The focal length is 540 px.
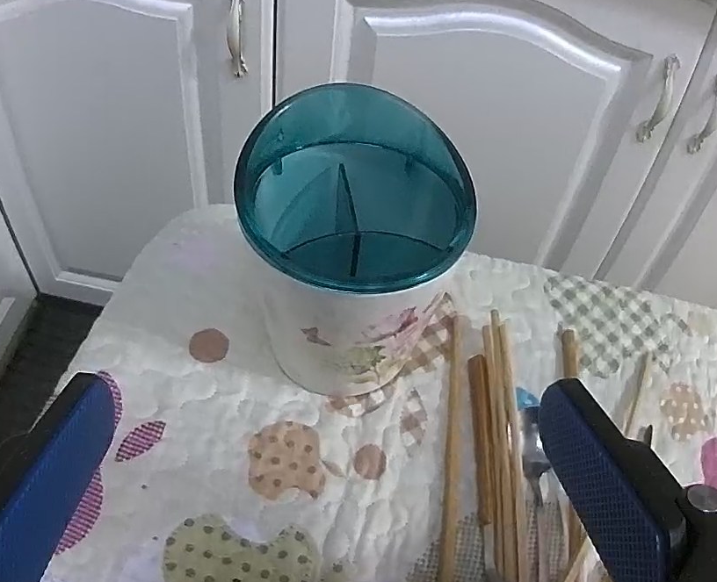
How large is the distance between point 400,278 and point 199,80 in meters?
0.410

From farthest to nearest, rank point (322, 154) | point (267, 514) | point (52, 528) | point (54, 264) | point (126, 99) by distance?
point (54, 264) > point (126, 99) > point (322, 154) > point (267, 514) > point (52, 528)

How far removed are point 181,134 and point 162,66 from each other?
0.091 metres

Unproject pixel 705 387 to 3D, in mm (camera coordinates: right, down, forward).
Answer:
(264, 79, 348)

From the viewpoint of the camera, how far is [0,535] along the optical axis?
0.062 metres

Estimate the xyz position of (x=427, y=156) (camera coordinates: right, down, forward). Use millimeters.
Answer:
(38, -73, 291)

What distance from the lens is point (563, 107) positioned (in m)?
0.516

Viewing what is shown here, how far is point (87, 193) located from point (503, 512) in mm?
656

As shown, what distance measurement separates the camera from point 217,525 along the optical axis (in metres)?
0.260

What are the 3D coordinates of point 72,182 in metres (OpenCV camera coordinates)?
(-0.393, -0.144, 0.660)

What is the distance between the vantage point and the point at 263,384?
0.323 m

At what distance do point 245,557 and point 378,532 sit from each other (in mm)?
70

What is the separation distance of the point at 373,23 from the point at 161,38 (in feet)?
0.726

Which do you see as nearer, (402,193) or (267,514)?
(267,514)

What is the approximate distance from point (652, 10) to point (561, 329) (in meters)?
0.329

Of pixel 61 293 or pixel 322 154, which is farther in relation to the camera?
pixel 61 293

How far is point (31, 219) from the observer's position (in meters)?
0.727

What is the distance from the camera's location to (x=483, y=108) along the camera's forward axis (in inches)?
20.83

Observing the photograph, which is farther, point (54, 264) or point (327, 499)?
point (54, 264)

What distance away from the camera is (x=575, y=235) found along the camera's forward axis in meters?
0.650

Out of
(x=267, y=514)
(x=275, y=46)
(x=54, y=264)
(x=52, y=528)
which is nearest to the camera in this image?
(x=52, y=528)

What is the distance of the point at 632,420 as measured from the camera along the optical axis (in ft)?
1.074

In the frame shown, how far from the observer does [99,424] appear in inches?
4.04
